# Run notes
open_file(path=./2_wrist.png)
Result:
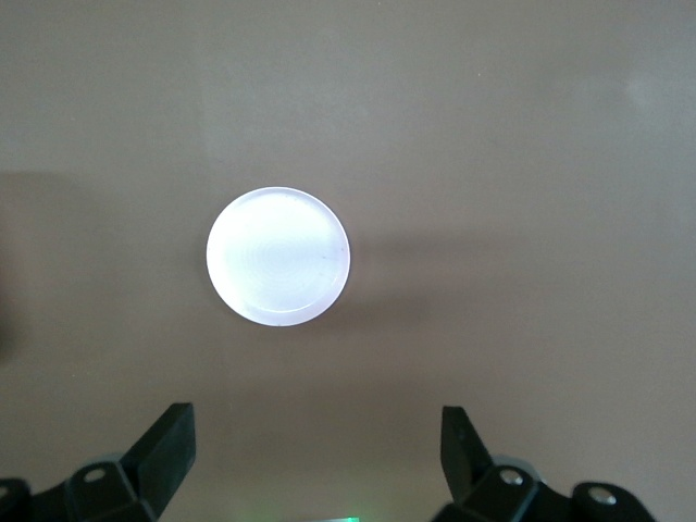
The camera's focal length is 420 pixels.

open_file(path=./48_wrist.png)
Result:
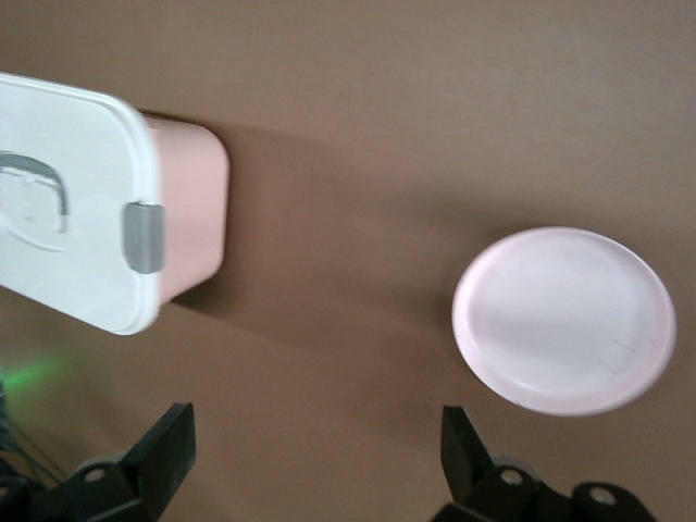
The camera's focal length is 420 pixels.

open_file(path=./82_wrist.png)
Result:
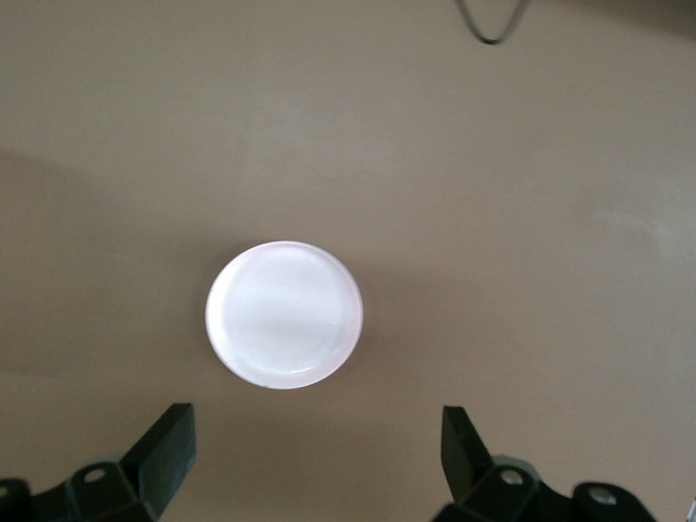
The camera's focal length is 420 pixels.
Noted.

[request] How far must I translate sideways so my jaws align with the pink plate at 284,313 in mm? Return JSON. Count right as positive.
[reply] {"right_mm": -68}
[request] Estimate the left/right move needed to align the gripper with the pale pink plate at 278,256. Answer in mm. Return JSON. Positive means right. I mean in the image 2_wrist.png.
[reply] {"right_mm": -81}
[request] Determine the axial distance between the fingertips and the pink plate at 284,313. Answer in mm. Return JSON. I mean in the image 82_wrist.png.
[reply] {"answer_mm": 357}
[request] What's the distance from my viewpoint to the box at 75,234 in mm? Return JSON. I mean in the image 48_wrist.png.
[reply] {"answer_mm": 420}
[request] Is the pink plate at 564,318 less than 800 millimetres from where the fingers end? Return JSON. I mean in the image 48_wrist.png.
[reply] {"answer": true}
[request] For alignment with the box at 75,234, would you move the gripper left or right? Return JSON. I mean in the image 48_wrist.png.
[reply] {"answer": "left"}
